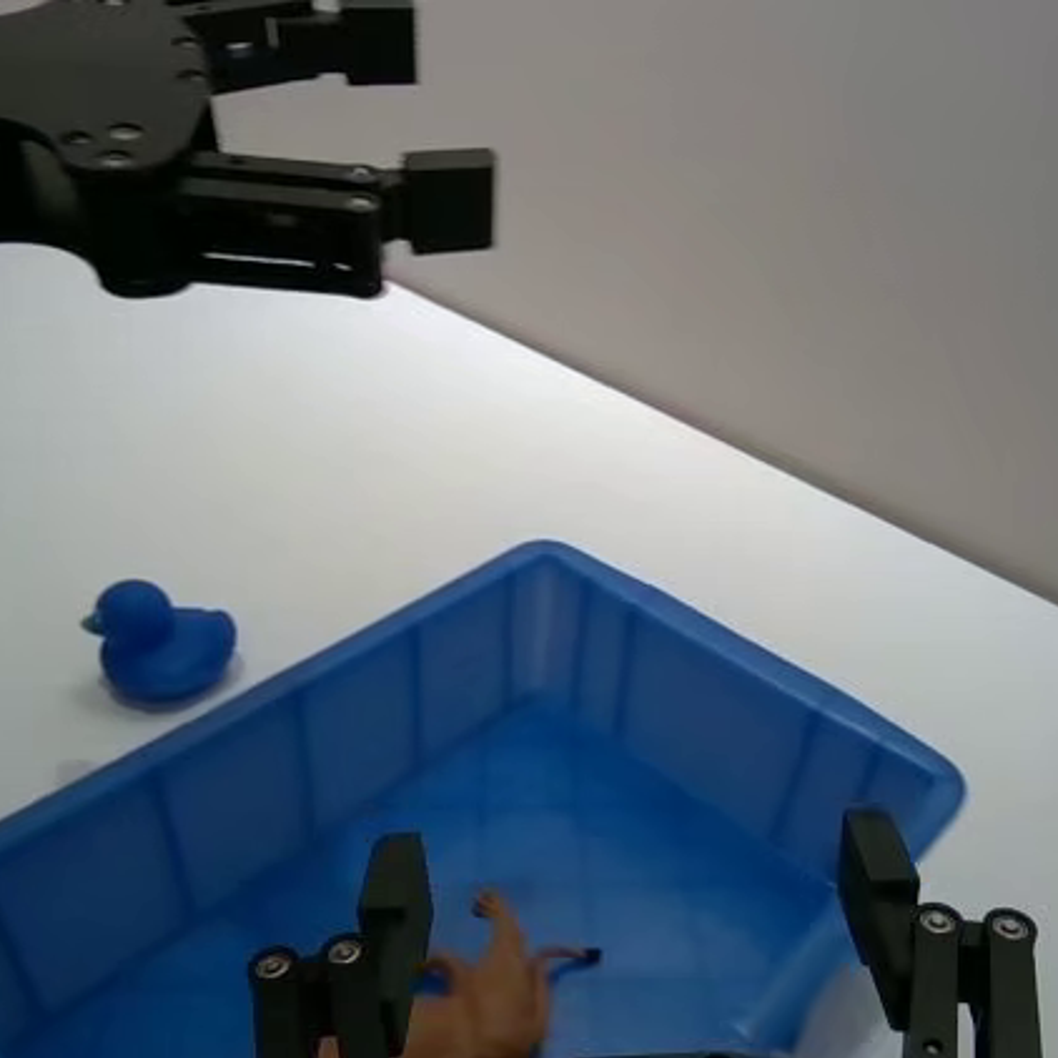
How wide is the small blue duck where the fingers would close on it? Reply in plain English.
The small blue duck is approximately 0.06 m in width.

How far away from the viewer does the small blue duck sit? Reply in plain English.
The image puts the small blue duck at a depth of 0.38 m.

